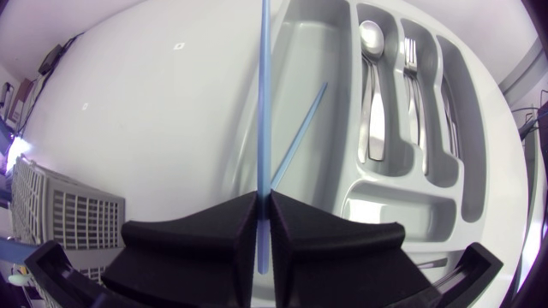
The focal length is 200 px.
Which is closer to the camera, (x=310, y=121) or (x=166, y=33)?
(x=310, y=121)

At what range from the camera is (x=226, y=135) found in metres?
0.200

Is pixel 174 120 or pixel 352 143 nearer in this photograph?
pixel 352 143

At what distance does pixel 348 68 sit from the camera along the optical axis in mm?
166

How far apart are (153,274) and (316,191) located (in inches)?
6.08

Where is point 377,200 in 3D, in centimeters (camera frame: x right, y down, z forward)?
(10.0, 5.1, 15.0)

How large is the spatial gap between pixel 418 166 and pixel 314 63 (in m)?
0.165

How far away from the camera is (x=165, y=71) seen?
0.245m

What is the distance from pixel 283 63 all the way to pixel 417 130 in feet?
0.583

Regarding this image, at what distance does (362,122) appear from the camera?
7.31 inches

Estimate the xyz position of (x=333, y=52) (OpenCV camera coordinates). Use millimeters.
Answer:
(88, -120, 224)

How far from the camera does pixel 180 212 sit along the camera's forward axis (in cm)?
17.6

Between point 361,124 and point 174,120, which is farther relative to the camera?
point 174,120

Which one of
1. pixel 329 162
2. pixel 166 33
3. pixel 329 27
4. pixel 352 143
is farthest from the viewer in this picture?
pixel 166 33

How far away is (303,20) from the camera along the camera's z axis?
0.793ft

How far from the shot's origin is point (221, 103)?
214 millimetres

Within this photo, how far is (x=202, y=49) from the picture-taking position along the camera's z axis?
0.825 feet

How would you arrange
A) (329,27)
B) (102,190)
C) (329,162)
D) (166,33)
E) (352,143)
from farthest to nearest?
(166,33) → (329,27) → (102,190) → (329,162) → (352,143)

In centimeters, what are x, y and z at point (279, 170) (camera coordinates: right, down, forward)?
(1.2, 2.5, 17.9)

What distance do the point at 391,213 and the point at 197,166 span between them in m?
0.198

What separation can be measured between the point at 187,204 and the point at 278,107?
0.452ft

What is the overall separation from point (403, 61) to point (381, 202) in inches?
6.59

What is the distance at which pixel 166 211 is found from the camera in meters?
0.177
